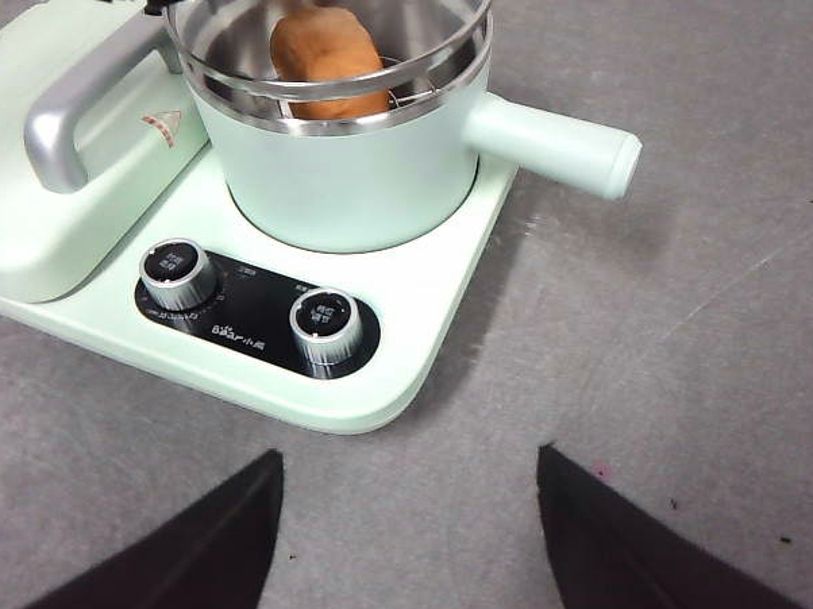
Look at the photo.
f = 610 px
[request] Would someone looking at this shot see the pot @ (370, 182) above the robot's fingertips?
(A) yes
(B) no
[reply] (A)
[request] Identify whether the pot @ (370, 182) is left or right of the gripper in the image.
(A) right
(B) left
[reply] (B)
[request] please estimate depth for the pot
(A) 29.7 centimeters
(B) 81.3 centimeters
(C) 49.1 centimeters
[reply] (A)
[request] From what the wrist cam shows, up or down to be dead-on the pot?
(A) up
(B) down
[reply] (A)
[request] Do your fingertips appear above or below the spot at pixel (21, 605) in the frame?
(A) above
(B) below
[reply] (A)
